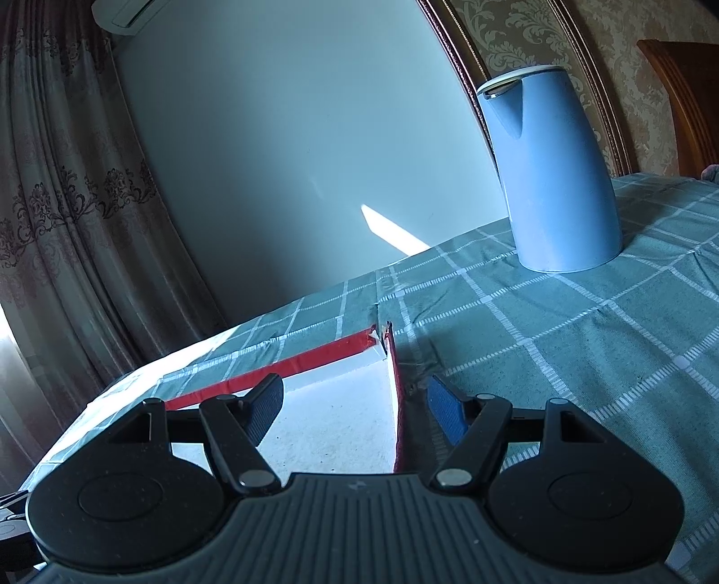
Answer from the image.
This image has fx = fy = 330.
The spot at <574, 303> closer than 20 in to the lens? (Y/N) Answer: Y
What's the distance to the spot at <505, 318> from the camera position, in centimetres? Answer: 29.4 cm
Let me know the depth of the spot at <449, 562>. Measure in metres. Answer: 0.036 m
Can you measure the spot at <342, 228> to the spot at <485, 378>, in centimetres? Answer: 90.1 cm
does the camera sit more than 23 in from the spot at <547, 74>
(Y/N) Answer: N
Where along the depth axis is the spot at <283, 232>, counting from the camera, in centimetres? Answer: 113.3 cm
